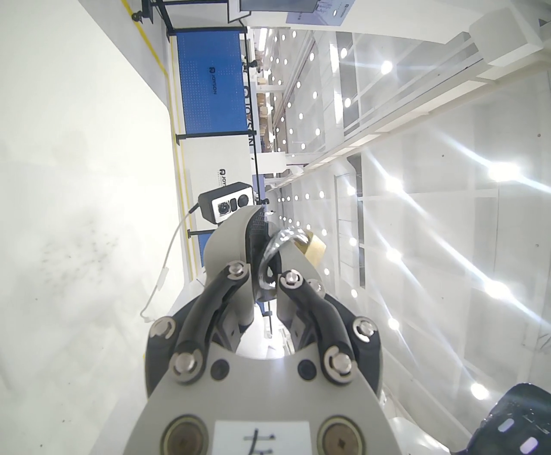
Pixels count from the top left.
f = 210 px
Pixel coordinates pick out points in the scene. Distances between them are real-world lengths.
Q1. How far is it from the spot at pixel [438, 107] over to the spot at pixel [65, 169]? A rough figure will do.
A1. 7.4 meters.

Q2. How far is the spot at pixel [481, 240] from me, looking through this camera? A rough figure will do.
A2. 4.4 meters.

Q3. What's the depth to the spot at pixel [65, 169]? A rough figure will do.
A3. 0.2 meters.

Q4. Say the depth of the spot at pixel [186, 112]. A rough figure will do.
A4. 2.9 meters.

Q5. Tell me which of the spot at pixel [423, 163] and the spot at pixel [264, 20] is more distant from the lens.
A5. The spot at pixel [423, 163].

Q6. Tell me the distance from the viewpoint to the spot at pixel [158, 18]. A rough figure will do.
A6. 2.3 meters.

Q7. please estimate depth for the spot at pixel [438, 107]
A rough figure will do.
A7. 5.0 meters.

